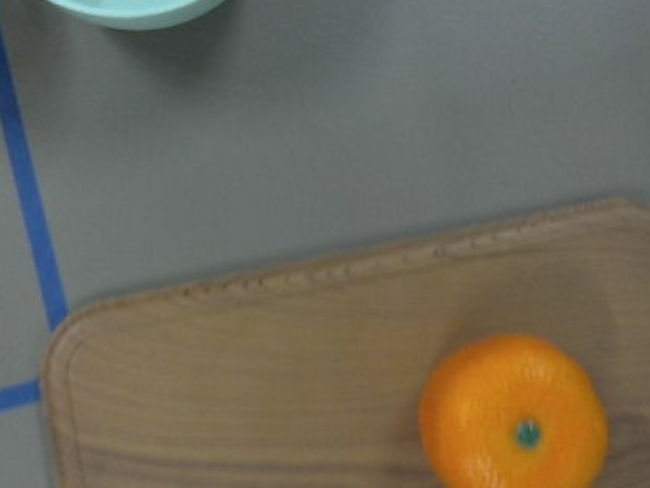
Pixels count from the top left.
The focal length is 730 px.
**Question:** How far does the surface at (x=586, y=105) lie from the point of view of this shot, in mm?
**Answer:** roughly 316 millimetres

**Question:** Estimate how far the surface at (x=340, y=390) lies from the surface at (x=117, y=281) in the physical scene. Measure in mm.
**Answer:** roughly 99 millimetres

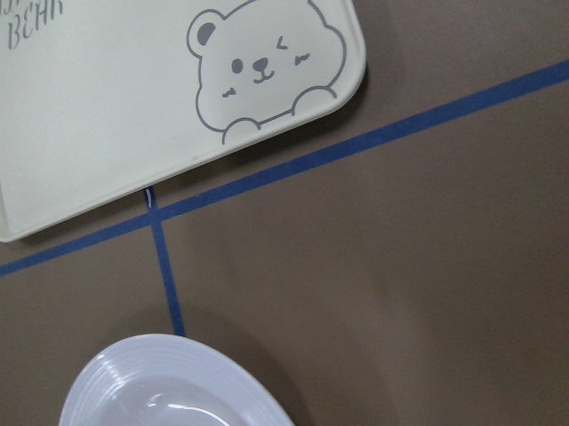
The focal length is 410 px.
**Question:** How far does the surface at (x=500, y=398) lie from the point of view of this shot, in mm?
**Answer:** roughly 223 millimetres

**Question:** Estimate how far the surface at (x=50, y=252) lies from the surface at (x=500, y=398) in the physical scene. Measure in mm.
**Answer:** roughly 364 millimetres

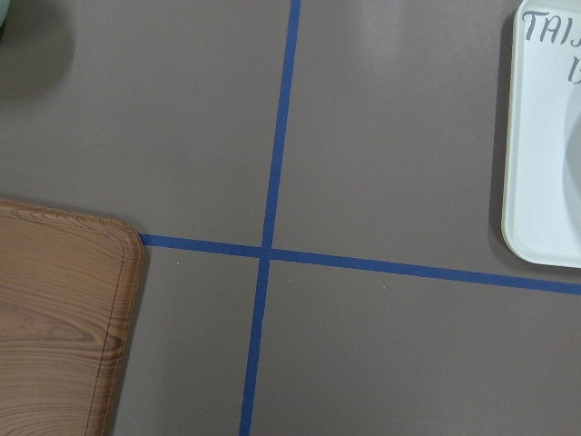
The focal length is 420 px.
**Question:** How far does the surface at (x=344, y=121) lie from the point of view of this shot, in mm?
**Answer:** roughly 406 millimetres

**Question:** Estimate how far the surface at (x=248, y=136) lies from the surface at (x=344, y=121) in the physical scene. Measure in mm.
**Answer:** roughly 93 millimetres

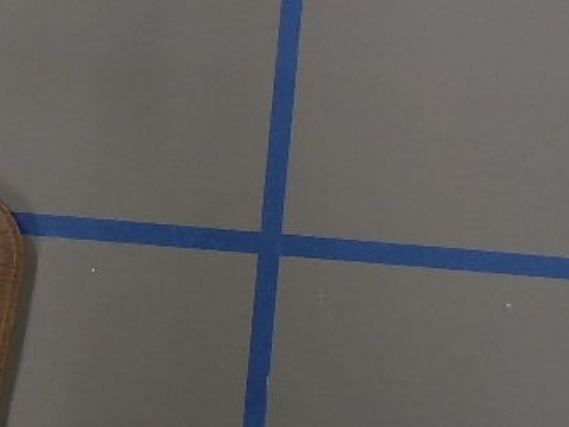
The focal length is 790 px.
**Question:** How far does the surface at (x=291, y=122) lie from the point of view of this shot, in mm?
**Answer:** roughly 367 millimetres

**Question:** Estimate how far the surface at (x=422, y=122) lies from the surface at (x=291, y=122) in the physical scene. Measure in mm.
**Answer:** roughly 62 millimetres

